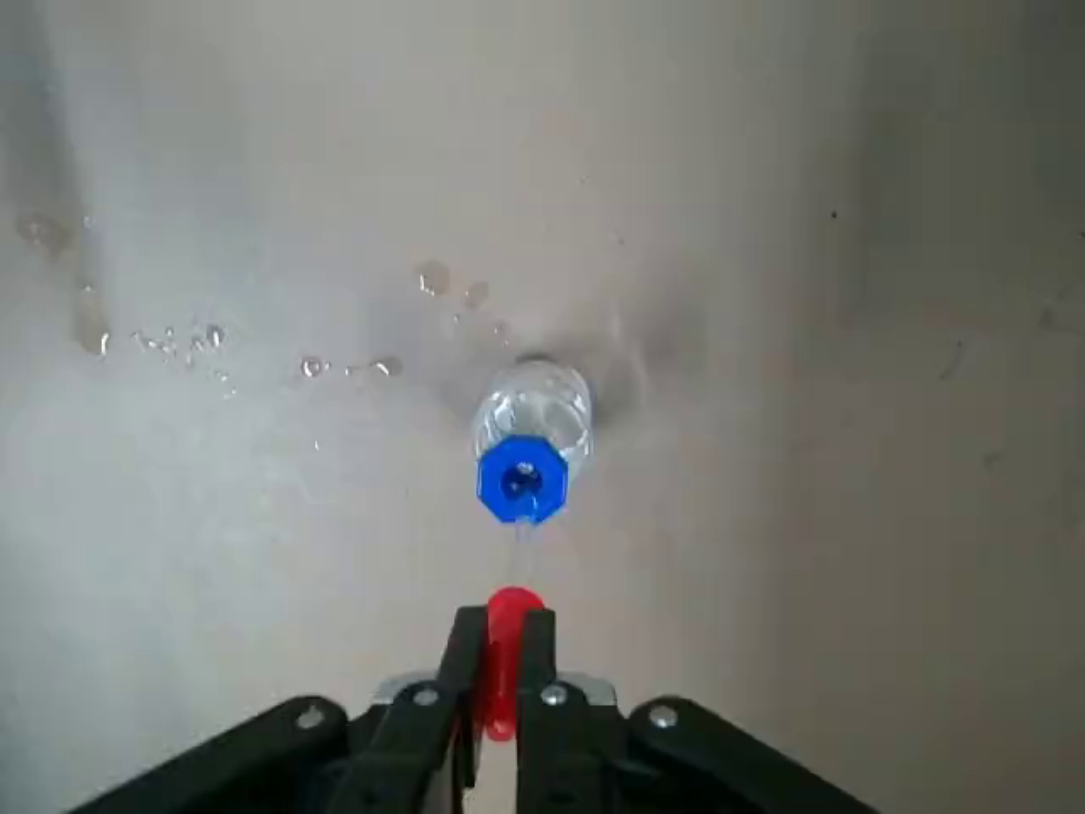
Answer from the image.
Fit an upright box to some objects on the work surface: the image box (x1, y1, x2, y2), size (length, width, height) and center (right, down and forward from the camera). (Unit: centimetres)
1. clear bottle: [473, 358, 593, 524]; [4.7, 4.6, 10.7]; [-0.2, 0.5, 29.8] cm

